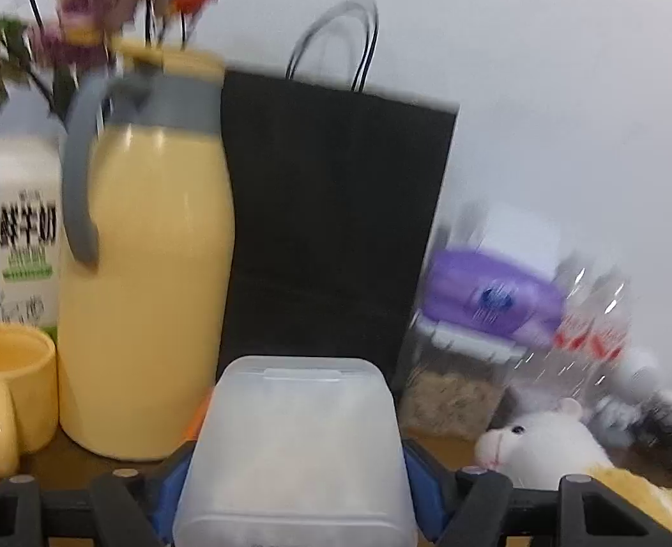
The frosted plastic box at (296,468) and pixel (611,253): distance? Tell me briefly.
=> The distance is about 24.1 inches.
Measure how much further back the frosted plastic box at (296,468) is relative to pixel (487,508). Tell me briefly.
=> The frosted plastic box at (296,468) is 1.0 inches farther back.
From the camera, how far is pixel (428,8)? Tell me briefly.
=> The camera is 20.0 inches from pixel (428,8).
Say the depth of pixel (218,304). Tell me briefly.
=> Around 14.5 inches.
